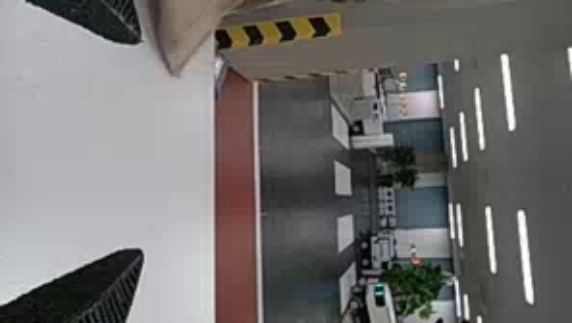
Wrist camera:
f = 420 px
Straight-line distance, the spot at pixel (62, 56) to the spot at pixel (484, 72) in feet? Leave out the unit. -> 27.8
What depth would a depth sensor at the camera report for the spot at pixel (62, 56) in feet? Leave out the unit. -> 1.2
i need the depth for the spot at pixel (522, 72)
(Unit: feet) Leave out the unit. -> 17.5
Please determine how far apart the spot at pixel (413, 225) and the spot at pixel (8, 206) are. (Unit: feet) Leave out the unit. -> 37.8
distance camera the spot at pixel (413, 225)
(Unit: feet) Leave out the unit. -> 36.5
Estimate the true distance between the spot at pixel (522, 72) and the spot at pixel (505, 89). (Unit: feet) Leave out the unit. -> 2.8
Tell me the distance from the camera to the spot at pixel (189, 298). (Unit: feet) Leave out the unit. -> 1.8
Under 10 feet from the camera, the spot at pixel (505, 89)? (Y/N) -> N
